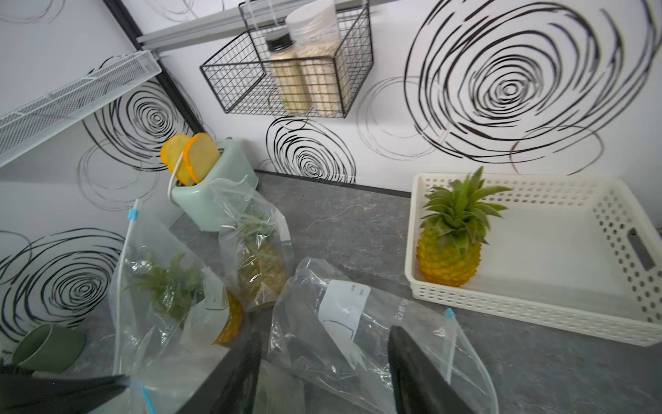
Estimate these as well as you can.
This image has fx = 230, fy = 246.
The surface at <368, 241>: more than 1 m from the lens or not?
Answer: No.
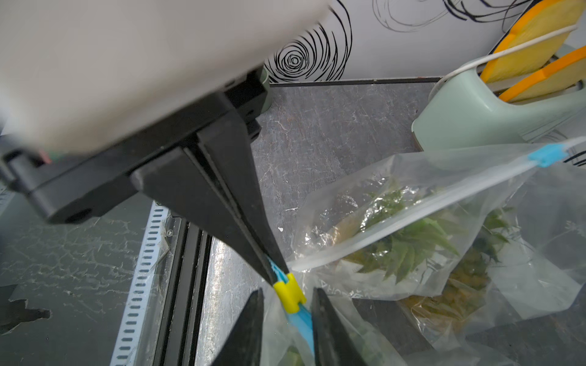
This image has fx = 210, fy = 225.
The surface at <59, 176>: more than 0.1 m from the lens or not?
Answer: No.
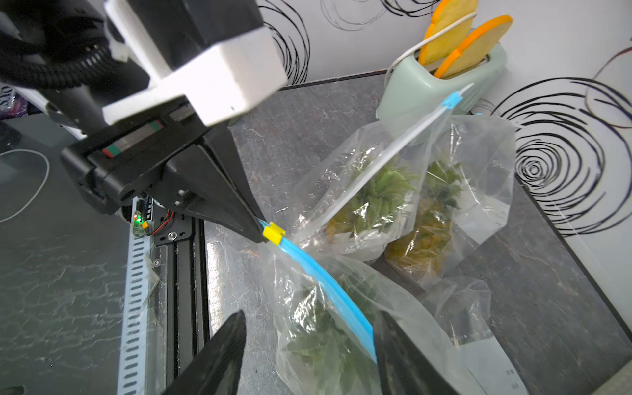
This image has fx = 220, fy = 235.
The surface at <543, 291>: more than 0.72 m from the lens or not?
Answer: No.
